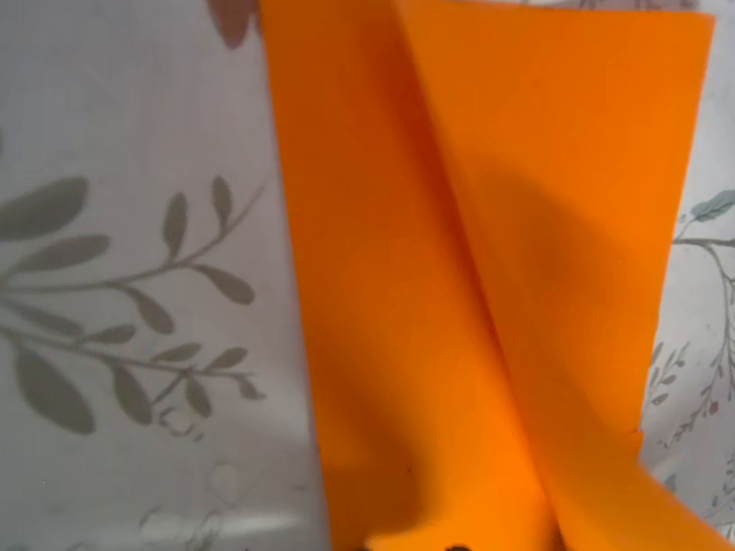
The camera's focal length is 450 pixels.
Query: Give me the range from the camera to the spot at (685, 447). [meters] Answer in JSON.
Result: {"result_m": 0.146}
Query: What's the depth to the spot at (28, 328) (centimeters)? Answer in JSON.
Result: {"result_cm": 6.5}
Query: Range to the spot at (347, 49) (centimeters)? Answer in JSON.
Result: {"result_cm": 7.1}
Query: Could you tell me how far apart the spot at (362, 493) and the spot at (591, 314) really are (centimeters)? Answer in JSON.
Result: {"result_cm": 6.7}
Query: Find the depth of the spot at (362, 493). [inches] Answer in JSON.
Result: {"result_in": 3.6}
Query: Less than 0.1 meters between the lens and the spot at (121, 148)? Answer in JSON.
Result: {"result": true}
